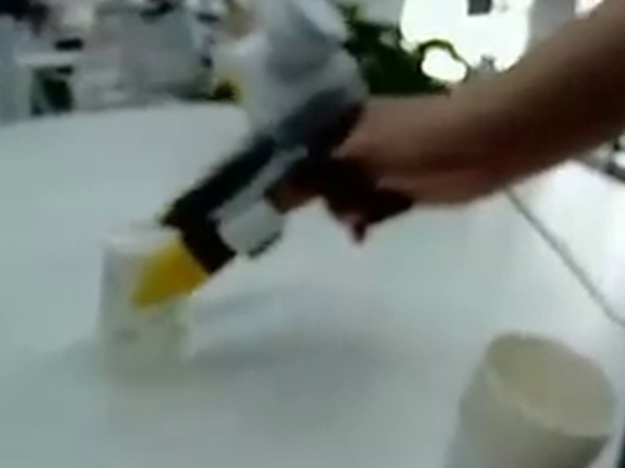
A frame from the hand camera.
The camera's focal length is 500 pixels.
From the viewpoint, the spot at pixel (x=122, y=10) is farther than the spot at pixel (x=68, y=257) by approximately 395.3 centimeters.
Between the spot at pixel (x=362, y=324) and the spot at pixel (x=451, y=98), the one that comes first in depth is the spot at pixel (x=451, y=98).
The camera is separated from the spot at pixel (x=26, y=108) by 241.0 centimeters.
Of the spot at pixel (x=425, y=222) and the spot at pixel (x=285, y=45), the more distant from the viewpoint is the spot at pixel (x=425, y=222).
